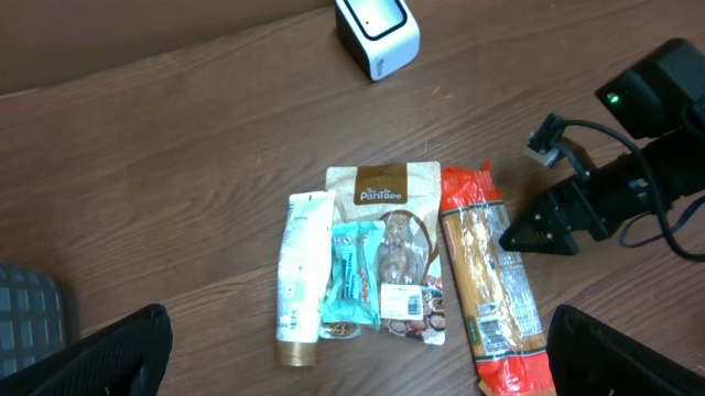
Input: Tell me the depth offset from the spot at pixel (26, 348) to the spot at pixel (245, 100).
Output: 7.7 in
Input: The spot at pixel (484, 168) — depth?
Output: 19.9 in
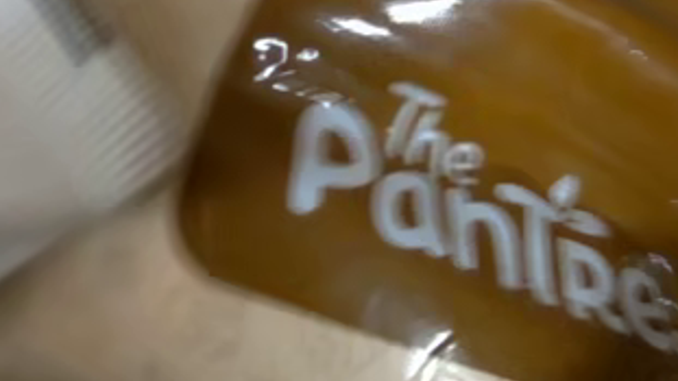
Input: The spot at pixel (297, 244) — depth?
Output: 3.0 in
